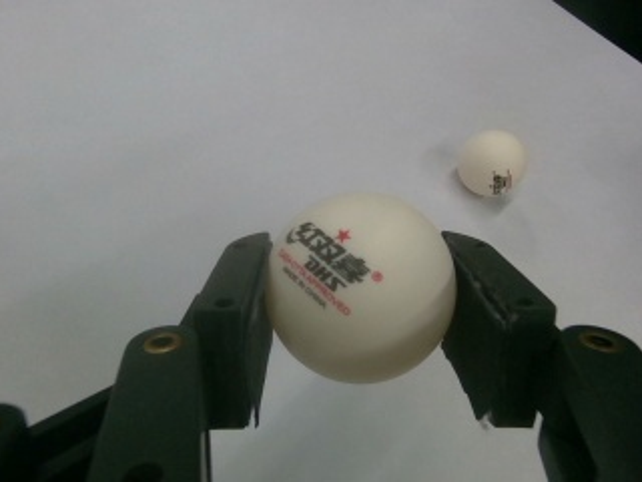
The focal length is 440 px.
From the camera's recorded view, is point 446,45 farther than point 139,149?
Yes

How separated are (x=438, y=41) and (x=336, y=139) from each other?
0.561 ft

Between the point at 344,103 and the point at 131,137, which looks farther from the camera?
the point at 344,103

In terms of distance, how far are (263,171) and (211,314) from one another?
17.9cm

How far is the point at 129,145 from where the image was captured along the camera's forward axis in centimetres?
23.0

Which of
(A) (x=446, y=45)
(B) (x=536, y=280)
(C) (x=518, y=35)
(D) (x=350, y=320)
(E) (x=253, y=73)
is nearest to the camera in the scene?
(D) (x=350, y=320)

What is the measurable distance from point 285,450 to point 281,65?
24.1 centimetres

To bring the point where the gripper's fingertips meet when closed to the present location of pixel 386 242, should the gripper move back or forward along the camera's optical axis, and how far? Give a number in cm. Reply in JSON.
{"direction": "back", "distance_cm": 4.1}

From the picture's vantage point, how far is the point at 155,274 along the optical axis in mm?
196

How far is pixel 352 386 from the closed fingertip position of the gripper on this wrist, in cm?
9.7

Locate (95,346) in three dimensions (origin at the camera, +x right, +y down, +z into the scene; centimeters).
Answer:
(-9.1, 4.2, 17.3)

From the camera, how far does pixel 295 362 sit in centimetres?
19.2

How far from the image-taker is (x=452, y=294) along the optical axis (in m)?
0.076

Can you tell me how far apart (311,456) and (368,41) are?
30.0cm

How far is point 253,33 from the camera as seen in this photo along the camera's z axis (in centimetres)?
31.0

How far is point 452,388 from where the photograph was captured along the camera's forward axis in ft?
0.672

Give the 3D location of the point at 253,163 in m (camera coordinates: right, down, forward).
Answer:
(-0.038, -0.044, 0.246)

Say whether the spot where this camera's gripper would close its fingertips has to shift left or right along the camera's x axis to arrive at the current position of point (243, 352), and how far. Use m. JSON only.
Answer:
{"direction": "left", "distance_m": 0.021}

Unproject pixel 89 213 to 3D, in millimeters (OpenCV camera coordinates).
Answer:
(-110, -13, 203)

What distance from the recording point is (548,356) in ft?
0.205

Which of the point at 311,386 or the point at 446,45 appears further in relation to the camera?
the point at 446,45

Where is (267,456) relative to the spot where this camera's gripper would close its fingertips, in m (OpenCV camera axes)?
(-0.028, 0.077, 0.055)

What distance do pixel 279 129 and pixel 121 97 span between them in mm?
92

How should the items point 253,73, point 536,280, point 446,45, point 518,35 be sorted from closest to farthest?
point 536,280
point 253,73
point 446,45
point 518,35

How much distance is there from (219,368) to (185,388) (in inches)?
0.65

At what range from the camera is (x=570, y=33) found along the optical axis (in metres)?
0.448

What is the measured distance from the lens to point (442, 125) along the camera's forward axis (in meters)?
0.310
